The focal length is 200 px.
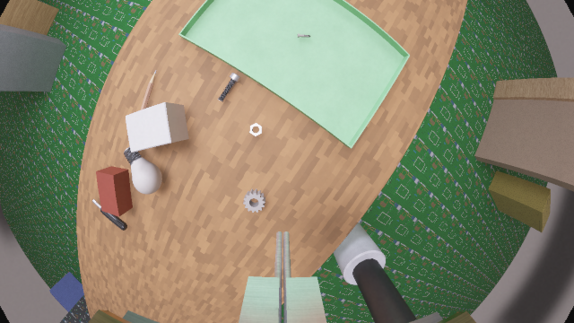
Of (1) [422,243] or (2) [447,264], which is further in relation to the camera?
(2) [447,264]

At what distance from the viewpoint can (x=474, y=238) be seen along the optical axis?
3.854 ft

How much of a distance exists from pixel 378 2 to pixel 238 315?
0.707 metres

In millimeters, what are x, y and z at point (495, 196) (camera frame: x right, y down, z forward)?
(1827, 310, 1041)

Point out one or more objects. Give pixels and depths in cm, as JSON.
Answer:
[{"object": "bulb", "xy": [143, 172], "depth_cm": 24.1}, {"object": "nut", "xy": [252, 131], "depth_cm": 27.6}, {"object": "gear", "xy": [252, 204], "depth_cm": 29.6}, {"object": "bolt", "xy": [230, 85], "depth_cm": 25.9}, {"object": "pencil", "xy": [148, 92], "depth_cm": 25.3}, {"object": "tray", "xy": [305, 66], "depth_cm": 26.7}]

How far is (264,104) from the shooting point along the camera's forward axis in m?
0.277

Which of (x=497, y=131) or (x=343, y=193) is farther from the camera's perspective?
(x=497, y=131)

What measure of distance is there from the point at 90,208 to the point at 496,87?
7.756 ft

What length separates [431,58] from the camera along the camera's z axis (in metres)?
0.272

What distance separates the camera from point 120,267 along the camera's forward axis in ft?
1.064

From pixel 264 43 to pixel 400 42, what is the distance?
23.4 cm

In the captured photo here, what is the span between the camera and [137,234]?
1.009 ft

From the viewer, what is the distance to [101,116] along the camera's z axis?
25.9 cm

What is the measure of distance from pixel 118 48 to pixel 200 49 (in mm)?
1128

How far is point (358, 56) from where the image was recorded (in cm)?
26.6

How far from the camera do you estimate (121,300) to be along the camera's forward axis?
13.78 inches

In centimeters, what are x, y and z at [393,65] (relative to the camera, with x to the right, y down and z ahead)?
(17.5, -15.9, 27.1)
